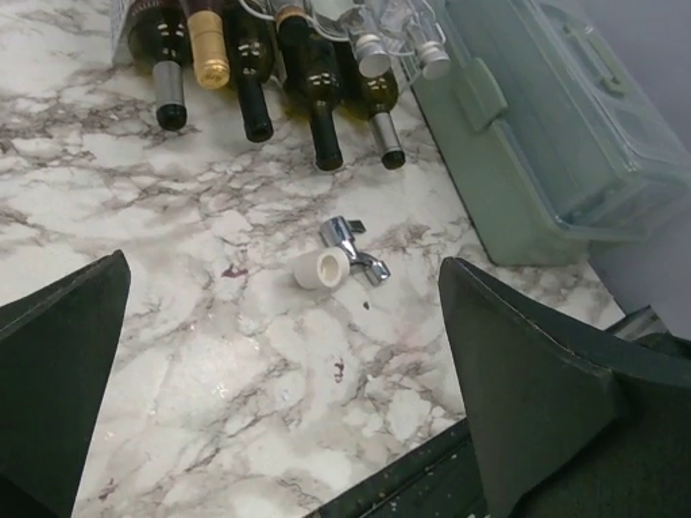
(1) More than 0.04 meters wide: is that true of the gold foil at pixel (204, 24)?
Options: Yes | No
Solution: No
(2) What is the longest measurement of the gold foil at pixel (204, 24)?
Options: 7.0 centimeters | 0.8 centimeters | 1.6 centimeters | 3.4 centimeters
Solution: 7.0 centimeters
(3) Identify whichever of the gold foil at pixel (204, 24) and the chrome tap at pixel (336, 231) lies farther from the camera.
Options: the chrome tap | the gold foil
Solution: the chrome tap
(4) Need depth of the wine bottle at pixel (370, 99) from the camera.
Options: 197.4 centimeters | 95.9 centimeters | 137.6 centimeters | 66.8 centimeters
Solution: 66.8 centimeters
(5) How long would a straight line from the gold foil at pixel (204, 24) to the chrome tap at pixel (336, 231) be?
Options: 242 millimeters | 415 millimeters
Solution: 242 millimeters
